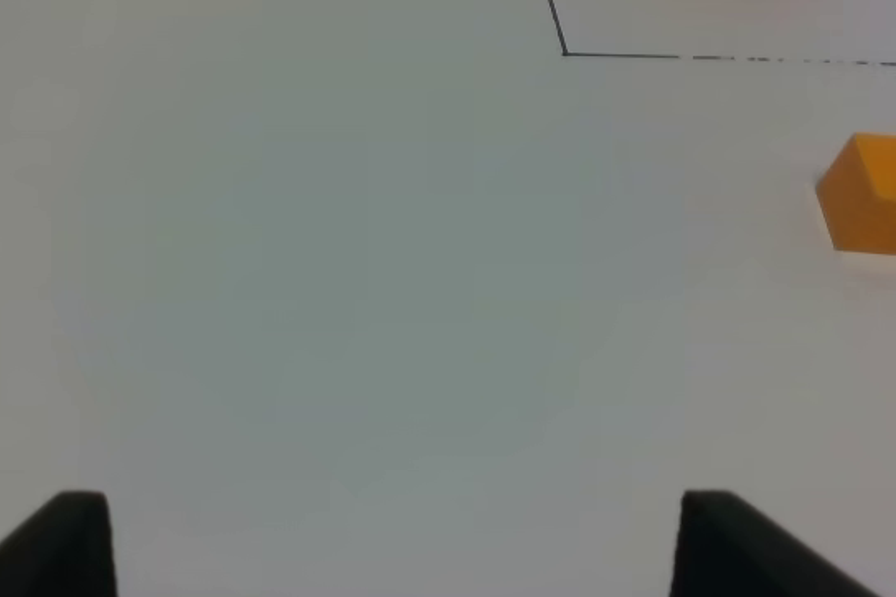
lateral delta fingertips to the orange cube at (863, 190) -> right by 21.7 centimeters
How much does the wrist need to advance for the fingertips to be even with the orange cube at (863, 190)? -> 32.9 centimeters
